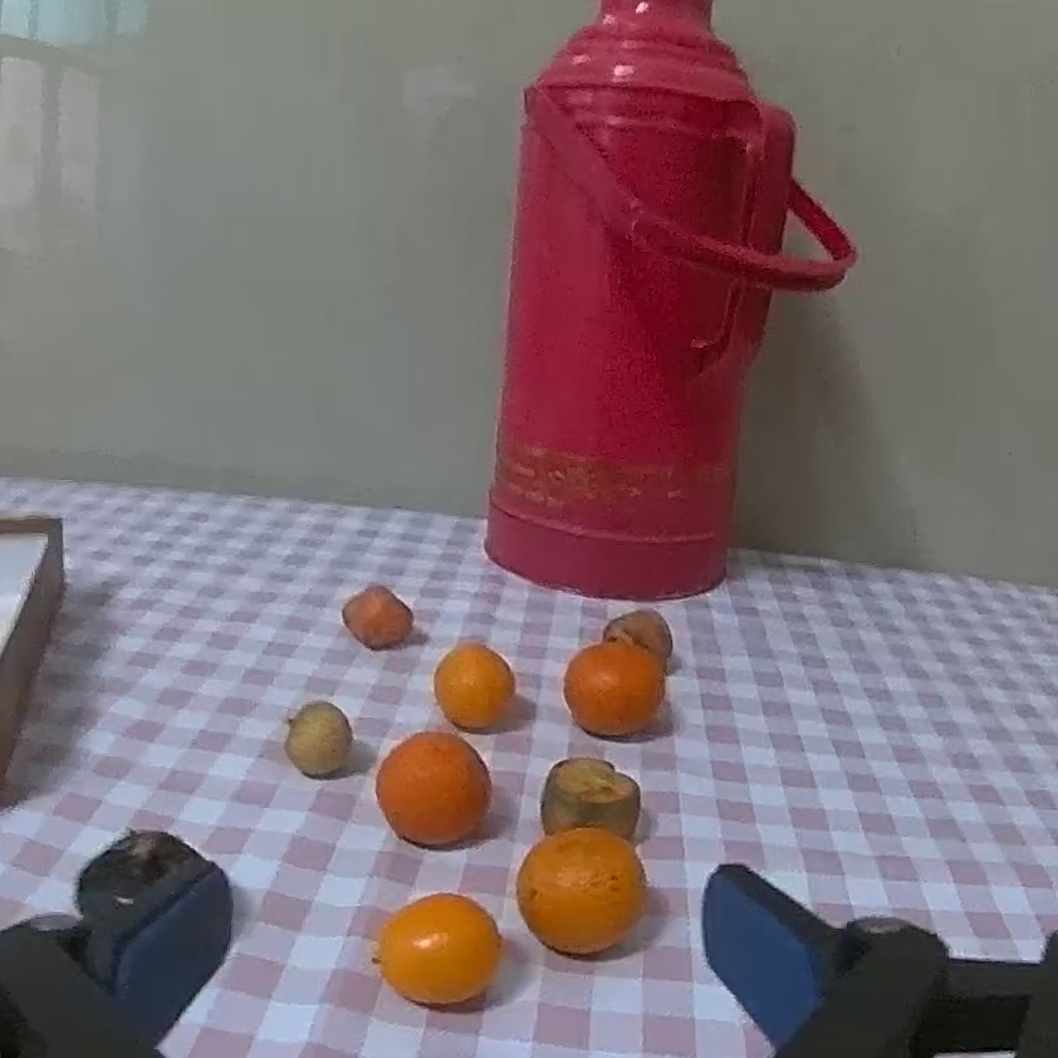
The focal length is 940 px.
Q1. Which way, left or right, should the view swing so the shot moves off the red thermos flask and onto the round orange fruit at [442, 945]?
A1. left

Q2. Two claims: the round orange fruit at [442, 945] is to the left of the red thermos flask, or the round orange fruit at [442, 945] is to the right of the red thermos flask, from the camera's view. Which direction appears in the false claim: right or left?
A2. right

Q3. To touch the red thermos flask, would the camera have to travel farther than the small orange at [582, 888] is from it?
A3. yes

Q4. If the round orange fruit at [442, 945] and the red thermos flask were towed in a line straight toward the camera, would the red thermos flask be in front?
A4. no

